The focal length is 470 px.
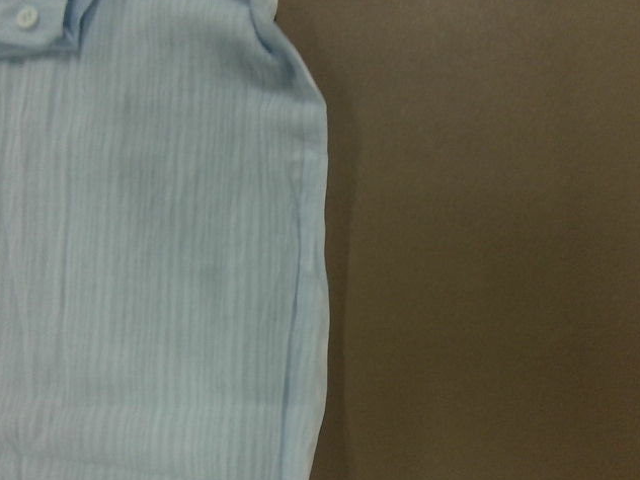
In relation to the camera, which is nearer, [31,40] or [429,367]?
[429,367]

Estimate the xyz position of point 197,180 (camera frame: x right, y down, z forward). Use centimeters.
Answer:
(-5.9, -2.9, 22.7)

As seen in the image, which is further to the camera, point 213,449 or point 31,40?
point 31,40

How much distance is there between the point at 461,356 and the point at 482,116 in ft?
0.367

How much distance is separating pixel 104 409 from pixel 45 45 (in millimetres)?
186

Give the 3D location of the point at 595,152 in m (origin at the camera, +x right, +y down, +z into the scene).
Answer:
(0.126, -0.040, 0.214)

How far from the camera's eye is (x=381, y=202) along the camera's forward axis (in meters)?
0.221

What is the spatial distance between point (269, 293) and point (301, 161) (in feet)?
0.211

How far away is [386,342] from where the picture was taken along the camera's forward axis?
0.217 m

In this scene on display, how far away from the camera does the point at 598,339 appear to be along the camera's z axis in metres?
0.208

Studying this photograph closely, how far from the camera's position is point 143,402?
224 mm

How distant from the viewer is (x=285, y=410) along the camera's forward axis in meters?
0.216

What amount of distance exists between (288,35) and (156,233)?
0.117m

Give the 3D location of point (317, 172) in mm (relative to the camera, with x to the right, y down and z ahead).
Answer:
(-1, -32, 222)

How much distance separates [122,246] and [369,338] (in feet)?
0.419

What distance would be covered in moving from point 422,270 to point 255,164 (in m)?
0.094

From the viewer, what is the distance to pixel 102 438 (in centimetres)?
22.3

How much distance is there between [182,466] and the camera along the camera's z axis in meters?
0.219

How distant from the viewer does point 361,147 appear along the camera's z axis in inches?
8.82

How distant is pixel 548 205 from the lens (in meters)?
0.214
